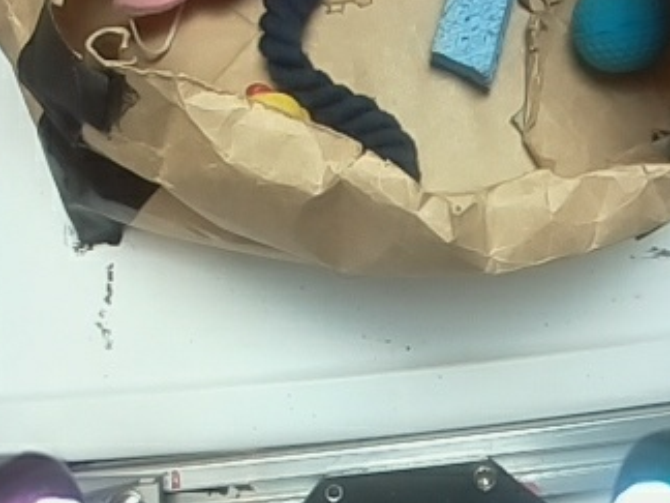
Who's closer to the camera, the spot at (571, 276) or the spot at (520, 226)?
spot at (520, 226)
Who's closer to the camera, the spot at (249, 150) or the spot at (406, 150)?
spot at (249, 150)
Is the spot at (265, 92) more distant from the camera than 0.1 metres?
Yes.
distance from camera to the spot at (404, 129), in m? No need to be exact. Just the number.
0.29
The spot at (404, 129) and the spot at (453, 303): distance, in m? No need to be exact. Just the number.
0.08
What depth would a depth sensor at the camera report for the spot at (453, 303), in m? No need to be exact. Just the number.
0.29
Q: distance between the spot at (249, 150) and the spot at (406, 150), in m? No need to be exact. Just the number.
0.11
